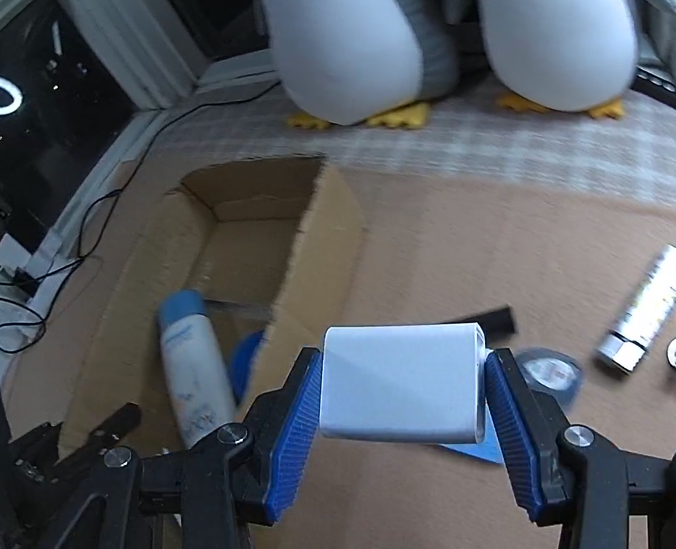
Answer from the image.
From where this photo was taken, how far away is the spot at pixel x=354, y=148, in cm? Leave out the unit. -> 34.3
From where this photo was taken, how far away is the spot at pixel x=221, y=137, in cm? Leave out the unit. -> 47.0
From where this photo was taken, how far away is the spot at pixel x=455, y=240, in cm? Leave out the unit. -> 25.0
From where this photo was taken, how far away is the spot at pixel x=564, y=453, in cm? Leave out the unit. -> 6.6
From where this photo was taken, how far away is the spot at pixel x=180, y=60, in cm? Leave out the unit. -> 56.8
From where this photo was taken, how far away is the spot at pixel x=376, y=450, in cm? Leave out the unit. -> 20.5
